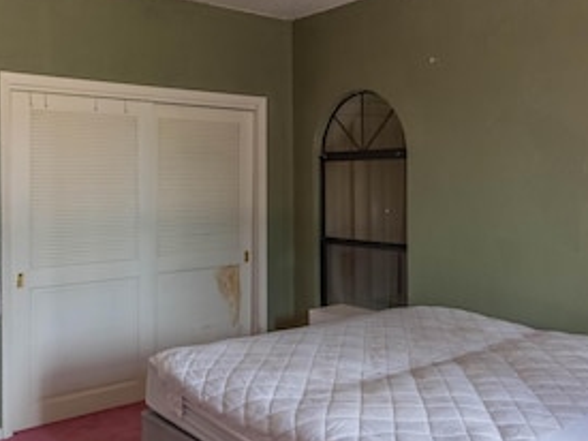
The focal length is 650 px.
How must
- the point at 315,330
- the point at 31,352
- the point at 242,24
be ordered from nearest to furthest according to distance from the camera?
the point at 315,330 < the point at 31,352 < the point at 242,24

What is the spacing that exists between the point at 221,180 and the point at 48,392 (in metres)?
1.71

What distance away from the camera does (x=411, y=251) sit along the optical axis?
394cm

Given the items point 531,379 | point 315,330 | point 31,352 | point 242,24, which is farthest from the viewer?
point 242,24

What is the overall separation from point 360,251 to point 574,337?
1.72 m

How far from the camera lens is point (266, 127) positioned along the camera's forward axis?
15.1ft

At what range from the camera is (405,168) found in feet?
13.4

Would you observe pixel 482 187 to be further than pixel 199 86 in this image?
No

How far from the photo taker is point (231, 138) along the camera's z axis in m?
4.50

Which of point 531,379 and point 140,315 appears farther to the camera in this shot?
point 140,315

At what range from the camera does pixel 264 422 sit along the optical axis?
213 cm

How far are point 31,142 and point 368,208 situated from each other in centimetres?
216

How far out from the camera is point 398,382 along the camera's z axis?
239cm

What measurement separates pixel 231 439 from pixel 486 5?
8.43 feet

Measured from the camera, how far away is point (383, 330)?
3159 mm

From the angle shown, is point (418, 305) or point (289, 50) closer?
point (418, 305)

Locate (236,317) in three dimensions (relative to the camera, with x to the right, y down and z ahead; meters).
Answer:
(-0.41, 0.68, 4.60)

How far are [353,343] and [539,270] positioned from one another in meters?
1.09

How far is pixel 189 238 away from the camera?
14.2ft

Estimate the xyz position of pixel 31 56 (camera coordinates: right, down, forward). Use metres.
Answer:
(-1.49, -0.93, 3.56)

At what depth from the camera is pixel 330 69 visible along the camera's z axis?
4419 millimetres

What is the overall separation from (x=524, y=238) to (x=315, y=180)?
5.42 ft

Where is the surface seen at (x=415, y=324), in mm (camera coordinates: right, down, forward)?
(607, 511, 3286)
